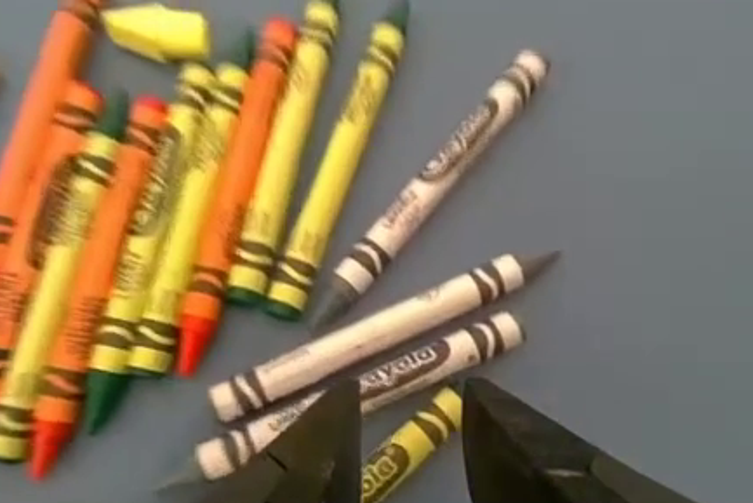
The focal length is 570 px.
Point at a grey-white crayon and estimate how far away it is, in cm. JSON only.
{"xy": [376, 249], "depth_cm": 13.4}
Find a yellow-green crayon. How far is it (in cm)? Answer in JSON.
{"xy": [400, 455], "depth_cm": 12.6}
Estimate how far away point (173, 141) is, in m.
0.14
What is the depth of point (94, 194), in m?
0.13
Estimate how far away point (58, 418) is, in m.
0.12
